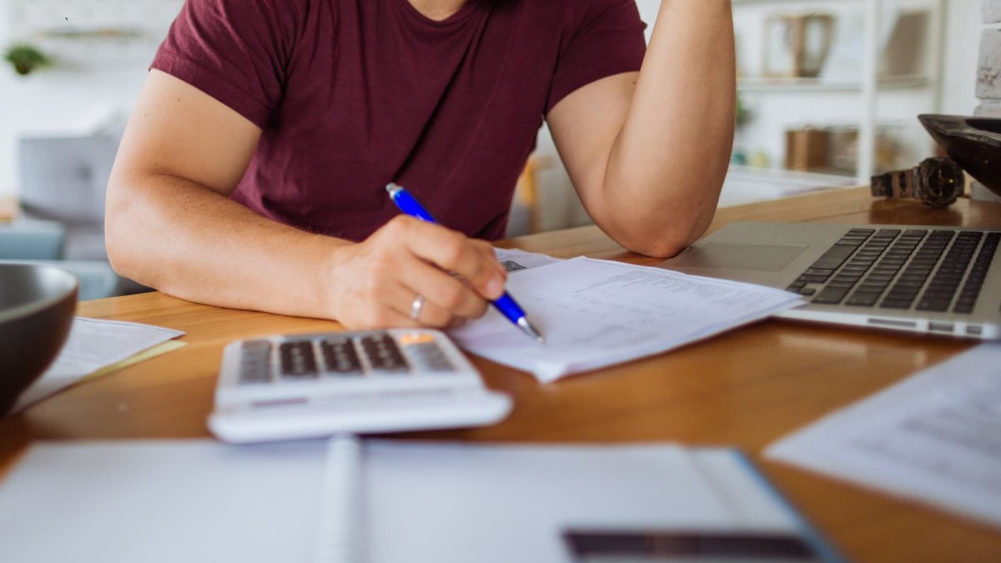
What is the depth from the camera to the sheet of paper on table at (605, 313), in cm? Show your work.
Opposite edges: (451, 333), (803, 302)
Physical size across the line of sight ≈ 26.7 cm
Apparent size = √((803 - 451)² + (333 - 302)²) = 353 px
Focal length ≈ 800 px
Depth = focal length · physical size / apparent size = 800 · 26.7 / 353 = 60.5 cm
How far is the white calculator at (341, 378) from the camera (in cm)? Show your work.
Opposite edges: (208, 417), (510, 397)
Physical size across the line of sight ≈ 15.6 cm
Apparent size = √((510 - 208)² + (417 - 397)²) = 303 px
Depth = focal length · physical size / apparent size = 800 · 15.6 / 303 = 41.2 cm
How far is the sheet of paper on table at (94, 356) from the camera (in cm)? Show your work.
Opposite edges: (9, 412), (181, 332)
Physical size across the line of sight ≈ 13.8 cm
Apparent size = √((181 - 9)² + (412 - 332)²) = 190 px
Depth = focal length · physical size / apparent size = 800 · 13.8 / 190 = 58.1 cm
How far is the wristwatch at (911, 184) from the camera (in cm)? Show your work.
Opposite edges: (870, 182), (965, 182)
Physical size across the line of sight ≈ 13.5 cm
Apparent size = 965 - 870 = 95 px
Depth = focal length · physical size / apparent size = 800 · 13.5 / 95 = 113.7 cm
